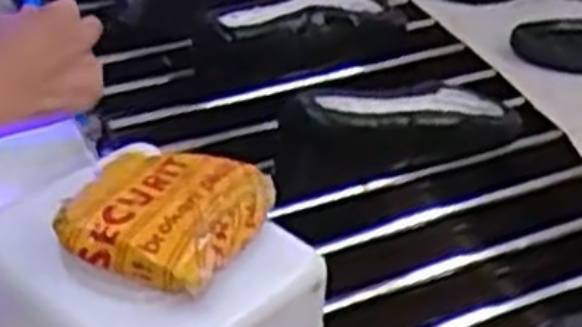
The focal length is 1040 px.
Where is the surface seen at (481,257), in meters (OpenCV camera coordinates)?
(0.157, 0.077, 0.869)

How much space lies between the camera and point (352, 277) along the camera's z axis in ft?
2.704

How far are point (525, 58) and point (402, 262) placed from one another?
14.81 inches

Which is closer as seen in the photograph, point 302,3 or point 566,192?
point 566,192

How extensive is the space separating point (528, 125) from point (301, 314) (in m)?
0.564

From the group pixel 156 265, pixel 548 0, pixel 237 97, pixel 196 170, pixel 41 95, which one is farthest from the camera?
pixel 548 0

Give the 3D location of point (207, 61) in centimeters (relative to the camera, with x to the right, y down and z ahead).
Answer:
(-8.8, -10.8, 108.9)

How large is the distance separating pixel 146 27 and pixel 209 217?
66.2cm

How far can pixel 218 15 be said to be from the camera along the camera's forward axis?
108.2cm

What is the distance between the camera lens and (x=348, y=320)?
784 mm

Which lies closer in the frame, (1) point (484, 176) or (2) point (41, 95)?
(2) point (41, 95)

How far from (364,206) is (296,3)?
283 millimetres

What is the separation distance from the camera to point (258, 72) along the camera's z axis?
1.077m

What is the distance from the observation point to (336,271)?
828mm

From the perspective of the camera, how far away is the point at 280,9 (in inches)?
43.09

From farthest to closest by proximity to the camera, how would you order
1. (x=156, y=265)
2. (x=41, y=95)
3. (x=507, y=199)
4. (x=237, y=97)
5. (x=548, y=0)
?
(x=548, y=0), (x=237, y=97), (x=507, y=199), (x=41, y=95), (x=156, y=265)

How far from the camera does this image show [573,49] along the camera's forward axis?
1148 mm

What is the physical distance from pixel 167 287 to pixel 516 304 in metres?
0.402

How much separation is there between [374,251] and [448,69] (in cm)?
32.9

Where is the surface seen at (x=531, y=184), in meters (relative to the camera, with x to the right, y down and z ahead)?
(0.220, 0.019, 0.962)

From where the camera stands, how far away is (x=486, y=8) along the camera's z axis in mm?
1270

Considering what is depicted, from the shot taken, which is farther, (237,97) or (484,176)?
(237,97)

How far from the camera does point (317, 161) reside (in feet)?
3.211
